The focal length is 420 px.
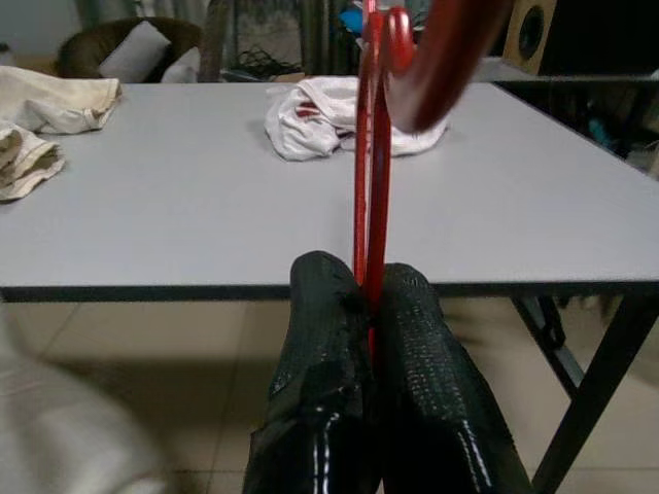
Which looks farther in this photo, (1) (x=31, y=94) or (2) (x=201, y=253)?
(1) (x=31, y=94)

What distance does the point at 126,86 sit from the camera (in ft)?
2.437

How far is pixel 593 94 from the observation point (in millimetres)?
1008

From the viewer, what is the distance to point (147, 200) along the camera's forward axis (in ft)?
1.374

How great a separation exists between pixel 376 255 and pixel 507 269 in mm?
281

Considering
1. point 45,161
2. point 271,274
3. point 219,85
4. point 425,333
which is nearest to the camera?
point 425,333

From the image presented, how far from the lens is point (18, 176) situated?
0.419m

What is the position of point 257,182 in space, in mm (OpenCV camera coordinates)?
(-77, -64, 456)

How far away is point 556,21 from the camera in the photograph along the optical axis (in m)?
0.878

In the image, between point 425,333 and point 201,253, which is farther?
point 201,253

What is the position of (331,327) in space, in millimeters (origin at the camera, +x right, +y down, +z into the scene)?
(0, 14, 67)

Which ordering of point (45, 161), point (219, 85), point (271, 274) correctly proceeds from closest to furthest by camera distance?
point (271, 274), point (45, 161), point (219, 85)

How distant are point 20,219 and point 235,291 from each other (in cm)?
23.0

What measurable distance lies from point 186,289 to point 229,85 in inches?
22.87

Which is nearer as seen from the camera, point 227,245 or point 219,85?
point 227,245

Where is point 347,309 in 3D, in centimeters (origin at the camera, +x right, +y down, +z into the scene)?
(0.3, 1.2, 7.1)

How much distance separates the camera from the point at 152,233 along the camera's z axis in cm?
37.0

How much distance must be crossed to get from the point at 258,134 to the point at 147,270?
297 millimetres

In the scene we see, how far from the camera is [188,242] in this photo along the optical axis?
360mm

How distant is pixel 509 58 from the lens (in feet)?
3.330

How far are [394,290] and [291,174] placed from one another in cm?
40.2

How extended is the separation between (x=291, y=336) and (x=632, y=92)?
1186 mm

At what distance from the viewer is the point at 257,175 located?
0.470 m
